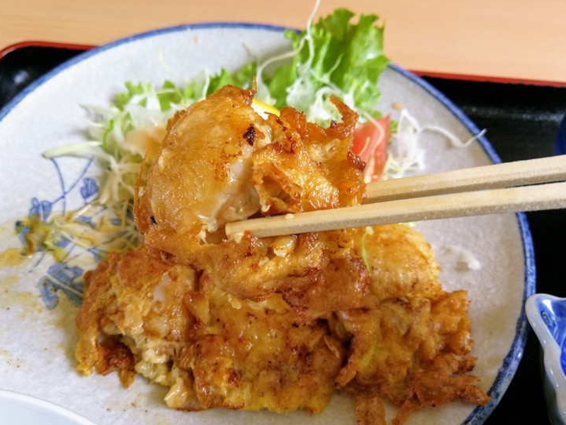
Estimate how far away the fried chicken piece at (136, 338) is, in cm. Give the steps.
Edges: (109, 254), (197, 407)
Real span ~ 6.1 cm
Span in the image = sqrt((197 - 109)**2 + (407 - 254)**2) = 177 px
Focal length ~ 490 px
Depth = focal length * real span / span in the image = 490 * 6.1 / 177 = 16.9 cm
